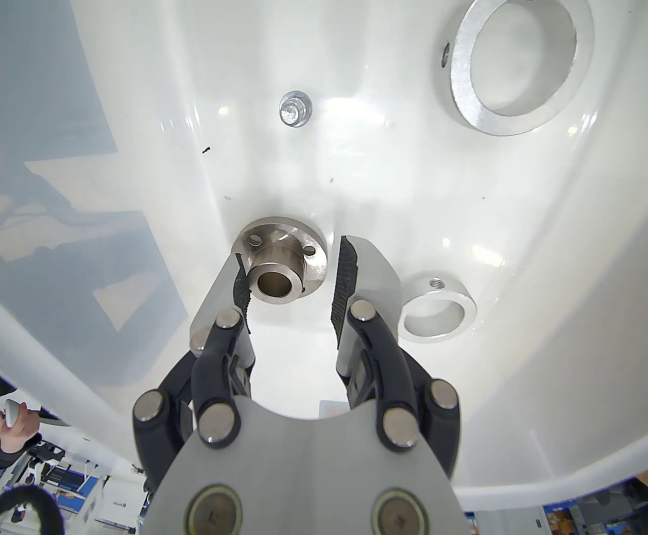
Compare the depth of the bolt near (294, 108) and the flanged bushing near (305, 242); which is closer to the camera? Looks like the bolt.
Check which of the white tray near (507, 212) and the point at (386, 45) is farther from the camera. The white tray near (507, 212) is further away.
dist the bolt near (294, 108) to the white tray near (507, 212)? It comes to 11.4 cm.
